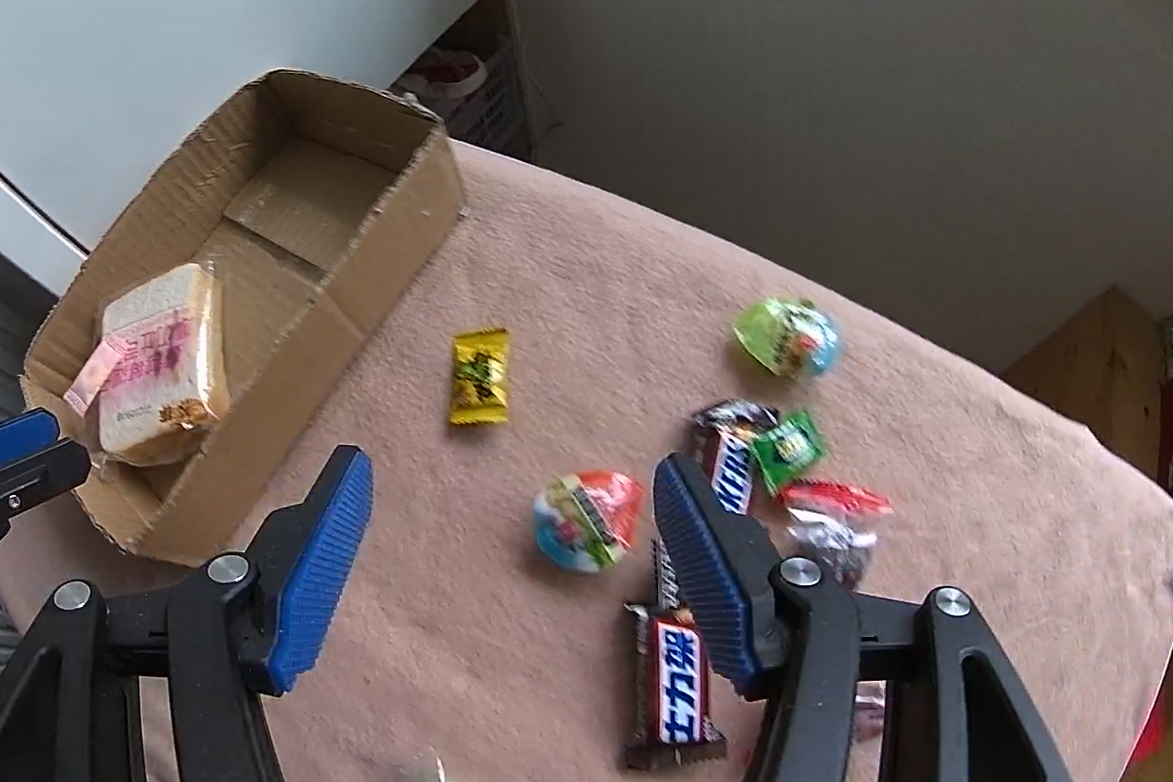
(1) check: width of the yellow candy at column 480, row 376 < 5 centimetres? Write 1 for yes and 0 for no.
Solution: 1
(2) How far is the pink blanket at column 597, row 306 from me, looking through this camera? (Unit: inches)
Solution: 10.8 inches
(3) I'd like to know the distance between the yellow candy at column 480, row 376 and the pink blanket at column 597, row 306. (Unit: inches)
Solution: 2.7 inches
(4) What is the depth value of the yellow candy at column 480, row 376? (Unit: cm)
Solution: 25.9 centimetres
